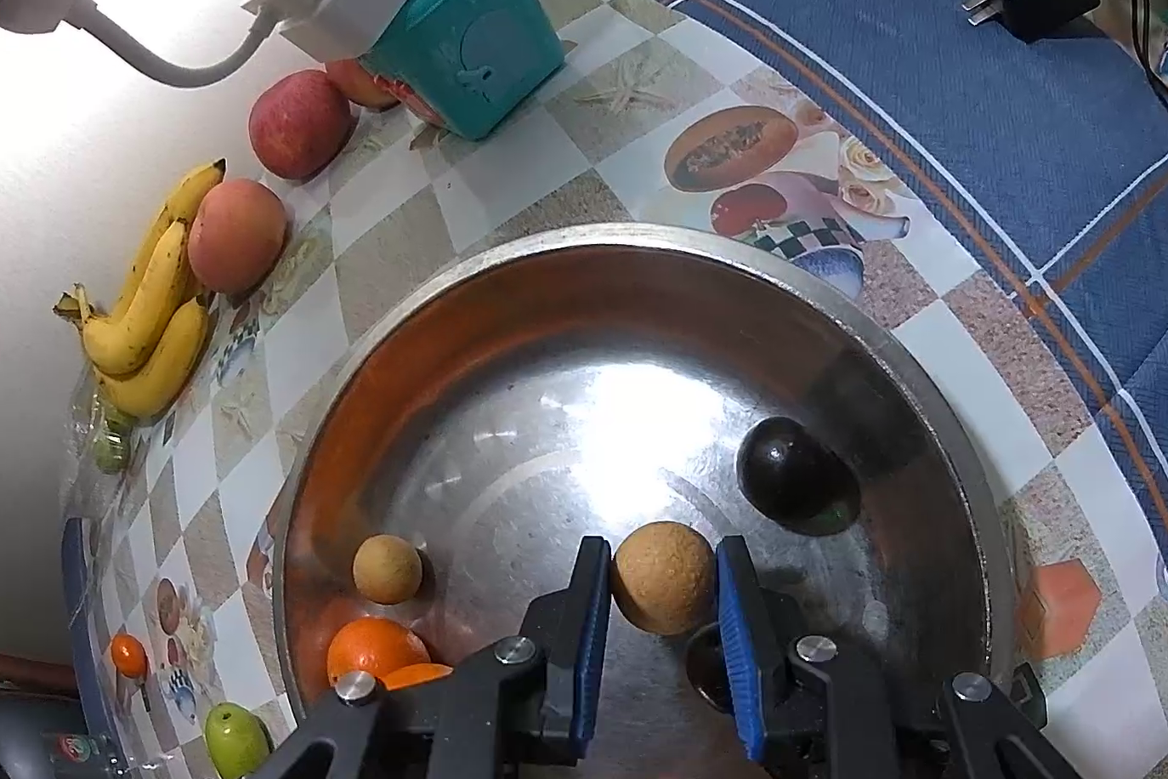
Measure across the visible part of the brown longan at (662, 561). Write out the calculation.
True size: about 2.9 cm
Edges: (662, 520), (662, 636)
Size in the image = 636 - 520 = 116 px
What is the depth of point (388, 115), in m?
0.26
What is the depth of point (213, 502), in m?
0.22
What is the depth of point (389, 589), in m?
0.15
